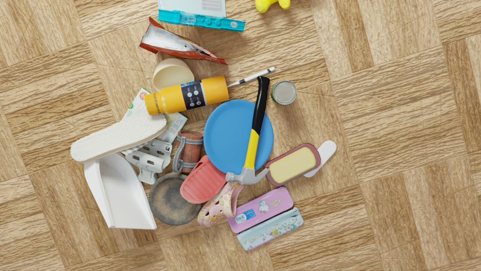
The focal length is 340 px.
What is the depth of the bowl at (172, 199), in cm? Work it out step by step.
Edge pixels: (161, 177), (185, 224)
Actual size across the line of sight ≈ 16.3 cm
Apparent size = √((185 - 161)² + (224 - 177)²) = 53 px
Distance = focal length × actual size / apparent size = 340 × 16.3 / 53 = 104.6 cm
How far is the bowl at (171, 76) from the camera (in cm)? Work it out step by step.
Edge pixels: (153, 83), (192, 72)
Actual size across the line of sight ≈ 12.0 cm
Apparent size = √((192 - 153)² + (83 - 72)²) = 41 px
Distance = focal length × actual size / apparent size = 340 × 12.0 / 41 = 99.5 cm
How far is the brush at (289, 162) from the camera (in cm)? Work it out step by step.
Edge pixels: (267, 177), (318, 151)
Actual size across the line of sight ≈ 17.3 cm
Apparent size = √((318 - 267)² + (177 - 151)²) = 57 px
Distance = focal length × actual size / apparent size = 340 × 17.3 / 57 = 103.2 cm
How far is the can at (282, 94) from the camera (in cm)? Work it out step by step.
Edge pixels: (270, 92), (297, 92)
Actual size across the line of sight ≈ 7.5 cm
Apparent size = 297 - 270 = 27 px
Distance = focal length × actual size / apparent size = 340 × 7.5 / 27 = 94.4 cm
